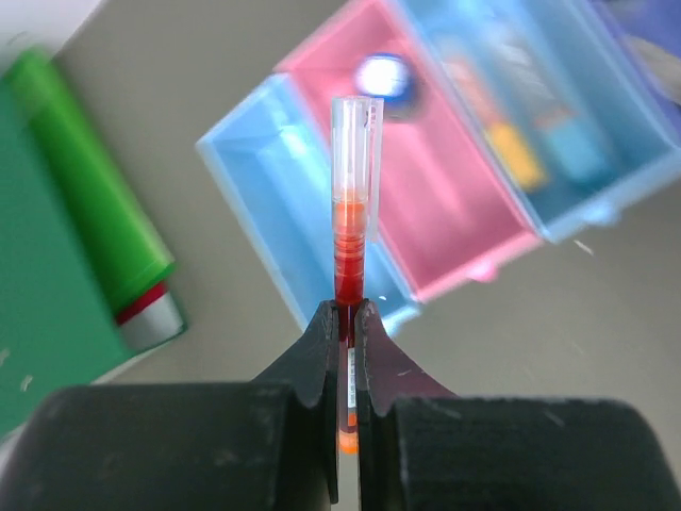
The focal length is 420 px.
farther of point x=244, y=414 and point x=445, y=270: point x=445, y=270
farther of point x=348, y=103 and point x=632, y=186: point x=632, y=186
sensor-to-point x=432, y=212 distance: 302 millimetres
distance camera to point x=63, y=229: 326 millimetres
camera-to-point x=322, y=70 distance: 285 millimetres
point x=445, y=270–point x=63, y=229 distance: 295 millimetres
